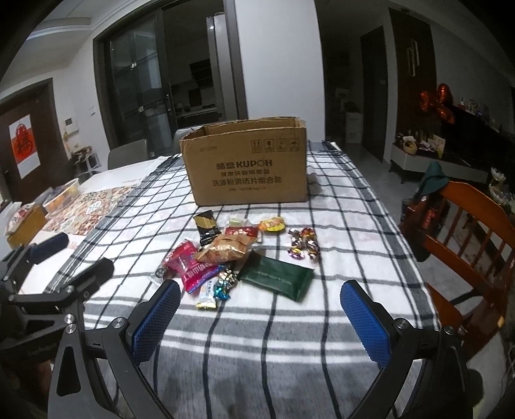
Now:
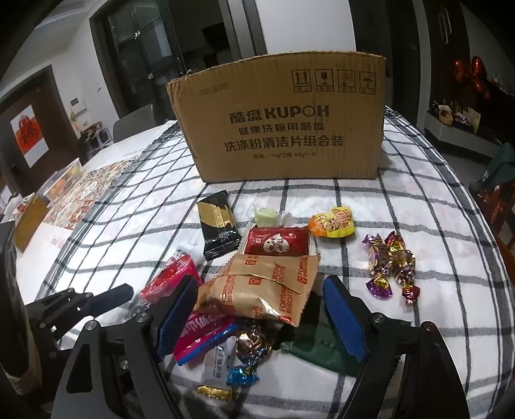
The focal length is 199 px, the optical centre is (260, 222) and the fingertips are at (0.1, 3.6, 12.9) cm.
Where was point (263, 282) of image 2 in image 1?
[232, 241]
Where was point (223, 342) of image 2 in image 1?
[211, 278]
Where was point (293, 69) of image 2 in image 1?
[252, 140]
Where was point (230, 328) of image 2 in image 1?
[215, 271]
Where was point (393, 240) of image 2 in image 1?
[306, 232]
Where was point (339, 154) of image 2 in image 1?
[279, 187]
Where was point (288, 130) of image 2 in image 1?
[249, 174]
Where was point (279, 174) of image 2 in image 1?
[244, 200]
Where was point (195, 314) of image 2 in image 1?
[198, 263]
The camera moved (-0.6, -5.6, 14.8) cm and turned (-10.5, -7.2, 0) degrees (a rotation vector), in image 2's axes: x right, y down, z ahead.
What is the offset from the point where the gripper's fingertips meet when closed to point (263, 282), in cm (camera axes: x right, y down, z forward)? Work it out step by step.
Same point in image 1: (232, 241)
Lens distortion: small
Corrected for the turn = (232, 241) rotated by (10.5, 7.2, 0) degrees = (257, 204)
Parallax in y = 204 - 282 = -78 px
Pixels from centre = 204 - 222 = -18 px
Depth = (focal length * move down - pixels from centre * move ahead) / parallax = (199 * (-5.6) - (-18) * 14.8) / (-78) = (-1114.4 - (-266.4)) / (-78) = -848 / (-78) = 10.9 cm
Right of the camera = (x - centre x) * depth / focal length = (263 - 260) * 10.9 / 199 = 0.2 cm
Down from the camera = (y - centre y) * depth / focal length = (282 - 222) * 10.9 / 199 = 3.3 cm
Offset = (right, down, depth) - fingertips = (0.2, 3.3, 10.9) - (0.1, 3.6, 12.9) = (0.1, -0.3, -2.0) cm
Would closing now pinch that exact spot? yes
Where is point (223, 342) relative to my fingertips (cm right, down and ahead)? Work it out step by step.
Same point in image 1: (211, 278)
Lens distortion: too large to triangulate
Depth ~ 12.0 cm
Right of the camera ~ -2.6 cm
Down from the camera ~ 8.5 cm
Offset = (right, down, depth) - fingertips = (-2.6, 8.5, 12.0) - (0.1, 3.6, 12.9) = (-2.7, 4.9, -0.9) cm
Would closing now pinch that exact spot? no
